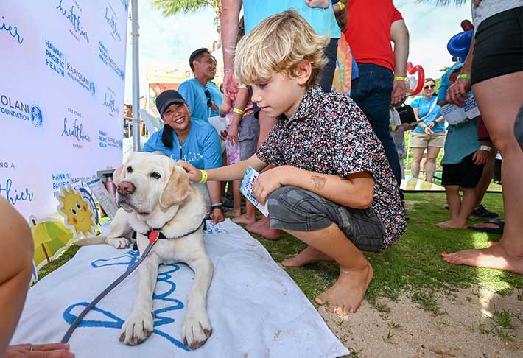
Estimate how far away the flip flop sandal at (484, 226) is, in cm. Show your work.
Edges: (468, 226), (503, 229)
True span ≈ 34.3 cm
Apparent span = √((503 − 468)² + (229 − 226)²) = 35 px
Focal length ≈ 260 px
Distance from the camera = focal length × true span / apparent span = 260 × 34.3 / 35 = 254.8 cm
